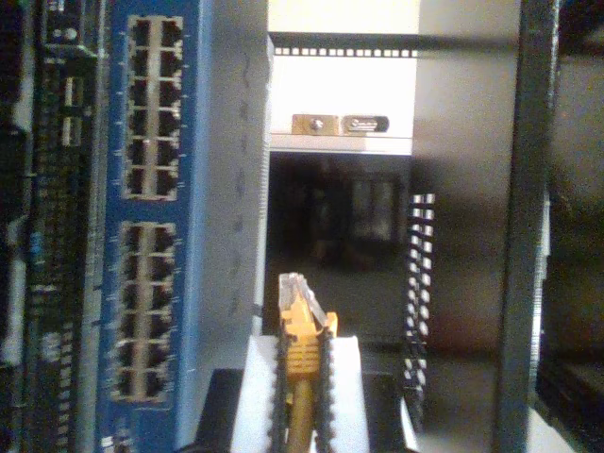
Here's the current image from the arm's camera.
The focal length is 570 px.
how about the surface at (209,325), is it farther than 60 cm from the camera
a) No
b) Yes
a
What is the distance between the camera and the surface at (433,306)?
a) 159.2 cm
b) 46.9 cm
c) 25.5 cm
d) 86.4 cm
b
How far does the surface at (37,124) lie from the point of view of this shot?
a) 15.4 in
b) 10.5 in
b
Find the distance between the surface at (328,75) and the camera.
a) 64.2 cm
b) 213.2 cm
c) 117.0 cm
b
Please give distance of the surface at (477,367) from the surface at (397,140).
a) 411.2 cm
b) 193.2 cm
b
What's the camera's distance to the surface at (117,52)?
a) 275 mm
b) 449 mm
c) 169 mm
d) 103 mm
a
